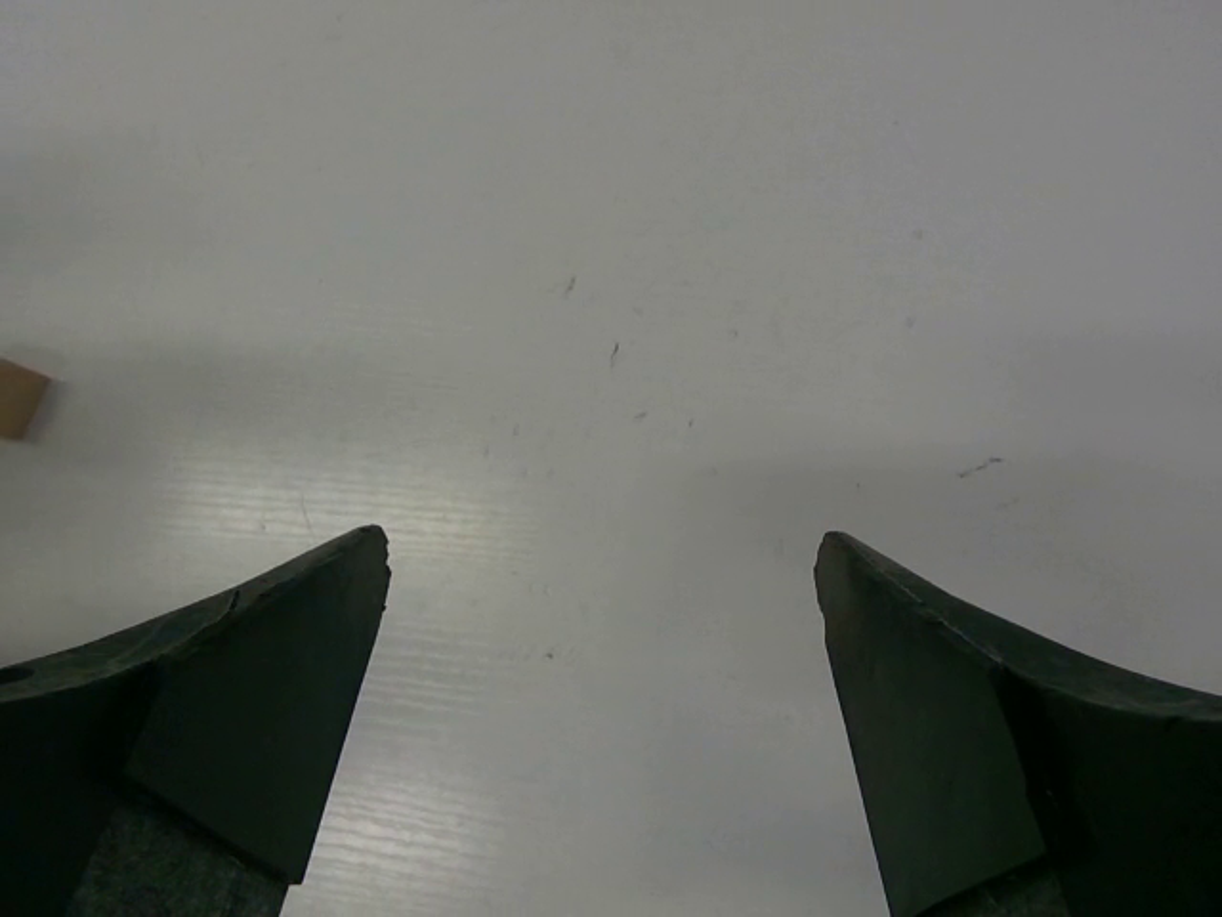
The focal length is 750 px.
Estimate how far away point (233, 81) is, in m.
0.355
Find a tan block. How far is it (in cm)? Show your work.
Position in the image: (21, 400)
Endpoints: (26, 367), (26, 436)
Span in the image = 436 - 367 = 69 px
True span ≈ 3.0 cm
Depth = focal length · true span / span in the image = 750 · 3.0 / 69 = 32.6 cm
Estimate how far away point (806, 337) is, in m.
0.303
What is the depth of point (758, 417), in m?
0.297
